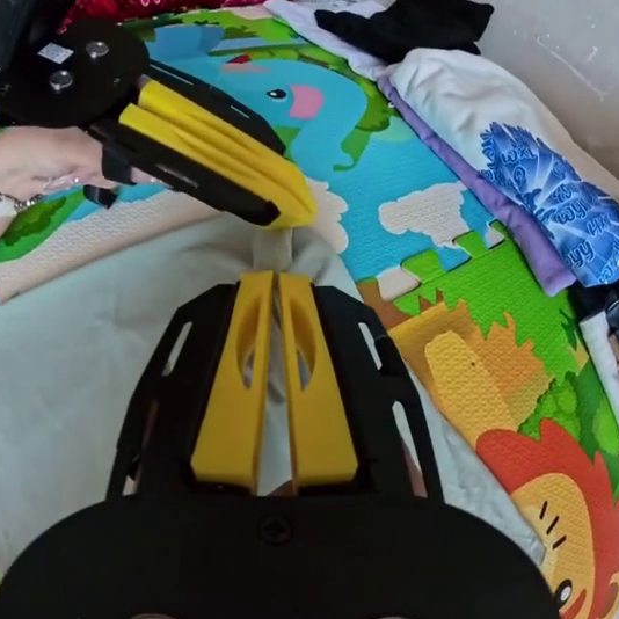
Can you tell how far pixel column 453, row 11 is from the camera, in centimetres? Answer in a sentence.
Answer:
Seen from the camera, pixel column 453, row 11 lies at a depth of 55.9 centimetres.
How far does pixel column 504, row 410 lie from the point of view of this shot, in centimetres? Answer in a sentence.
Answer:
Looking through the camera, pixel column 504, row 410 is about 31.1 centimetres away.
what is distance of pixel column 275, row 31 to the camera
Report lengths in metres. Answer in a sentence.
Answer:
In this image, the depth of pixel column 275, row 31 is roughly 0.591 metres.
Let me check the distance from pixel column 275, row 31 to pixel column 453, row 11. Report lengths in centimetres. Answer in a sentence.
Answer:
Pixel column 275, row 31 and pixel column 453, row 11 are 46.3 centimetres apart.
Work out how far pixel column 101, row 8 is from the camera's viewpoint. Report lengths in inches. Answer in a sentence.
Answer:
Pixel column 101, row 8 has a depth from the camera of 17.6 inches.
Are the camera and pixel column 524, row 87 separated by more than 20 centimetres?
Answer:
yes
